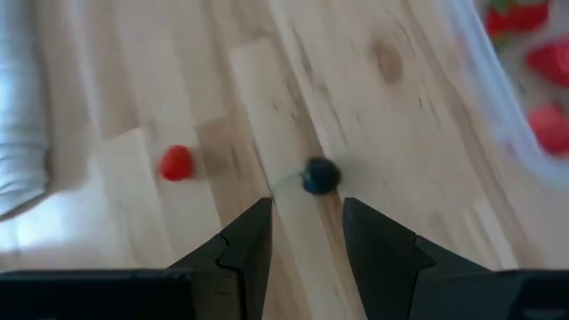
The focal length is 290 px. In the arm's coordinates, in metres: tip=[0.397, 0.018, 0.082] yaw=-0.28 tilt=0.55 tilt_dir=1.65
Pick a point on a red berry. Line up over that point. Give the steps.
Red berry: at (176, 164)
Where the gripper would land: (330, 212)
Gap right in the image ≈ -0.109 m
Gap up in the image ≈ 0.034 m
Image right, in the arm's axes = (cos(yaw), sin(yaw)) = (cos(-0.28), sin(-0.28)) = (0.961, -0.276)
Image up, in the arm's axes = (-sin(yaw), cos(yaw)) = (0.276, 0.961)
Move = gap right · image right + gap up · image up = -0.109 · (0.961, -0.276) + 0.034 · (0.276, 0.961) = (-0.095, 0.063) m
Target = tip + move = (0.397, 0.018) + (-0.095, 0.063) = (0.302, 0.081) m
Distance to move = √((-0.095)² + 0.063²) = 0.114 m
Already lined up (within 0.02 m)? 0.114 ≥ 0.02, so no
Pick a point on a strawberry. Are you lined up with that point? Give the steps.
Strawberry: at (546, 58)
Where the gripper would land: (330, 212)
Gap right in the image ≈ 0.136 m
Gap up in the image ≈ 0.094 m
Image right, in the arm's axes = (cos(yaw), sin(yaw)) = (cos(-0.28), sin(-0.28)) = (0.961, -0.276)
Image up, in the arm's axes = (-sin(yaw), cos(yaw)) = (0.276, 0.961)
Move = gap right · image right + gap up · image up = 0.136 · (0.961, -0.276) + 0.094 · (0.276, 0.961) = (0.157, 0.053) m
Target = tip + move = (0.397, 0.018) + (0.157, 0.053) = (0.554, 0.071) m
Distance to move = √(0.157² + 0.053²) = 0.166 m
Lined up (within 0.02 m)? 0.166 ≥ 0.02, so no
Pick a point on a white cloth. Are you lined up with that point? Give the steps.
White cloth: at (22, 112)
Where the gripper would land: (330, 212)
Gap right in the image ≈ -0.242 m
Gap up in the image ≈ 0.079 m
Image right, in the arm's axes = (cos(yaw), sin(yaw)) = (cos(-0.28), sin(-0.28)) = (0.961, -0.276)
Image up, in the arm's axes = (-sin(yaw), cos(yaw)) = (0.276, 0.961)
Move = gap right · image right + gap up · image up = -0.242 · (0.961, -0.276) + 0.079 · (0.276, 0.961) = (-0.211, 0.143) m
Target = tip + move = (0.397, 0.018) + (-0.211, 0.143) = (0.186, 0.161) m
Distance to move = √((-0.211)² + 0.143²) = 0.255 m
Lined up (within 0.02 m)? 0.255 ≥ 0.02, so no
